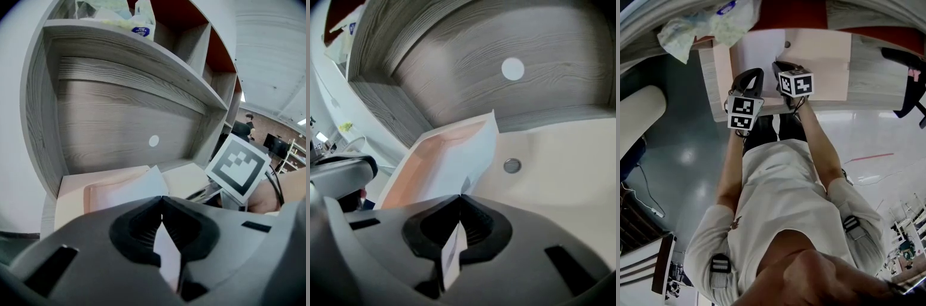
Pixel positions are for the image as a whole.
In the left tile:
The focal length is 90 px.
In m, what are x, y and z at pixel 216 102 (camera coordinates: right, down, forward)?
(0.259, -0.213, 0.293)

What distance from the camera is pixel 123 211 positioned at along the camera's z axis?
70 millimetres

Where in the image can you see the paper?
[130,190]

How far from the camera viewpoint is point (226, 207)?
0.247ft

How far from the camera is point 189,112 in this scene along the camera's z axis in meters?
0.382

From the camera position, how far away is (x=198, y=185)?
320mm

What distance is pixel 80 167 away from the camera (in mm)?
244

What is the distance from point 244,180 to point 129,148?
30.7 centimetres

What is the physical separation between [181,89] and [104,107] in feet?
0.883

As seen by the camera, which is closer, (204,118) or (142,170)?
(142,170)

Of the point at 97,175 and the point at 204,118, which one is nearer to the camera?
the point at 97,175

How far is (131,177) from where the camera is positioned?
25.7 centimetres

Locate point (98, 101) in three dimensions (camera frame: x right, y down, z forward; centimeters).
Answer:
(-14.2, -13.0, 19.7)

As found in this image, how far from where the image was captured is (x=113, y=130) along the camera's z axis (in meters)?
0.255

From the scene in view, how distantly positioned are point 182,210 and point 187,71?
0.804 feet

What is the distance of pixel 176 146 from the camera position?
0.447m

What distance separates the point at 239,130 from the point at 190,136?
0.966 metres
